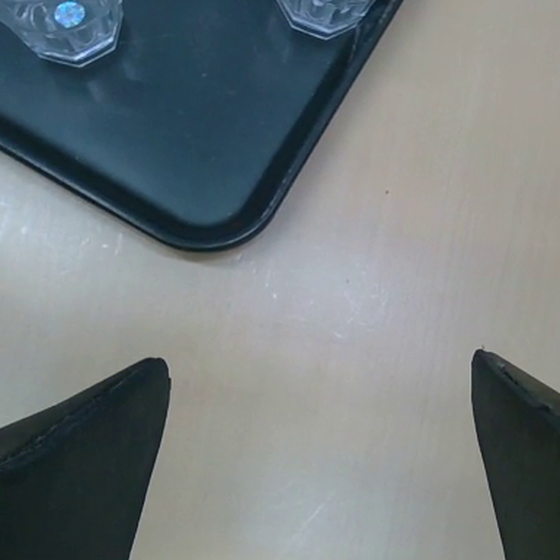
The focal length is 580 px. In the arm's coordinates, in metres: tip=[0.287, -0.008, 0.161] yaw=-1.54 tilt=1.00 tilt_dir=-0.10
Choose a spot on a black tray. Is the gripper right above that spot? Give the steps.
Black tray: at (188, 130)
Where the gripper would land: (275, 364)
Gap right in the picture: about -0.042 m
Gap up in the picture: about 0.114 m
Picture right, in the arm's axes = (cos(yaw), sin(yaw)) = (cos(-1.54), sin(-1.54)) = (0.031, -1.000)
Picture up, in the arm's axes = (-sin(yaw), cos(yaw)) = (1.000, 0.031)
Move = gap right * picture right + gap up * picture up = -0.042 * (0.031, -1.000) + 0.114 * (1.000, 0.031) = (0.113, 0.046) m
Target = tip + move = (0.287, -0.008) + (0.113, 0.046) = (0.400, 0.038) m
Distance to move = sqrt(0.113^2 + 0.046^2) = 0.122 m
Lined up (within 0.02 m)? 0.122 >= 0.02, so no
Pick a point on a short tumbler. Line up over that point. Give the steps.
Short tumbler: at (53, 13)
Where the gripper would land: (275, 364)
Gap right in the picture: about -0.094 m
Gap up in the picture: about 0.143 m
Picture right, in the arm's axes = (cos(yaw), sin(yaw)) = (cos(-1.54), sin(-1.54)) = (0.031, -1.000)
Picture up, in the arm's axes = (-sin(yaw), cos(yaw)) = (1.000, 0.031)
Move = gap right * picture right + gap up * picture up = -0.094 * (0.031, -1.000) + 0.143 * (1.000, 0.031) = (0.140, 0.098) m
Target = tip + move = (0.287, -0.008) + (0.140, 0.098) = (0.427, 0.090) m
Distance to move = sqrt(0.140^2 + 0.098^2) = 0.171 m
Lined up already (within 0.02 m)? 0.171 >= 0.02, so no
